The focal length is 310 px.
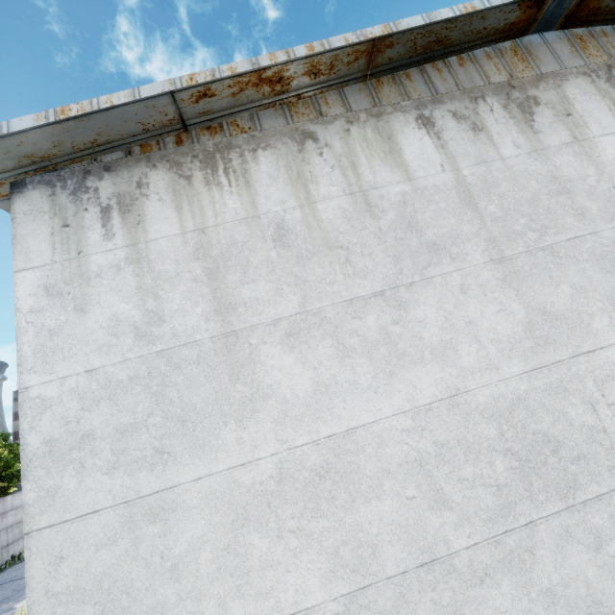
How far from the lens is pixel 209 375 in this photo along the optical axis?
132 inches

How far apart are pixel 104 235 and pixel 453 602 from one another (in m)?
5.36

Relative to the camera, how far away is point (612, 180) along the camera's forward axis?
4277 mm

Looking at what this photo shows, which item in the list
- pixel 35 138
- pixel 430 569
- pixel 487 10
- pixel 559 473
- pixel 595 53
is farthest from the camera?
pixel 595 53

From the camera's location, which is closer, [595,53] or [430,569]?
[430,569]

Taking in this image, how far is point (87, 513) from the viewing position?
2.95 m

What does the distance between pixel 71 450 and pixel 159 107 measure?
13.2 ft

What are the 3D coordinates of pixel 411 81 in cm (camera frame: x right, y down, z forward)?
(158, -343, 466)

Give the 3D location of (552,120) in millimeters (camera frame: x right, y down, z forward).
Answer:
(3610, -2759, 4539)

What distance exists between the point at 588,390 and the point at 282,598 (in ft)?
12.6

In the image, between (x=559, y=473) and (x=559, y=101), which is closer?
(x=559, y=473)

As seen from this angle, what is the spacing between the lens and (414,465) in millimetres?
3176

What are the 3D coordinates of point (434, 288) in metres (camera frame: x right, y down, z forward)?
(1.54, -0.23, 3.73)

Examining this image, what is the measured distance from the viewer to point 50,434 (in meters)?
3.13

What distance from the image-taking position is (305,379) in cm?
338

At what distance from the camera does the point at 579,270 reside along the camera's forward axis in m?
3.87

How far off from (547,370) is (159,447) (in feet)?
14.2

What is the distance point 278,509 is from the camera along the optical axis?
302 cm

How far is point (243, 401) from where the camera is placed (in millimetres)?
3291

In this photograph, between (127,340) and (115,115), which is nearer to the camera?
(127,340)

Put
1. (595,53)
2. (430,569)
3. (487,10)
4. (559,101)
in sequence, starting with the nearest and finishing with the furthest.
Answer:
(430,569)
(487,10)
(559,101)
(595,53)

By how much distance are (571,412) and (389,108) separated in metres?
4.55

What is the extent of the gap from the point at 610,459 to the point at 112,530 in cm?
510
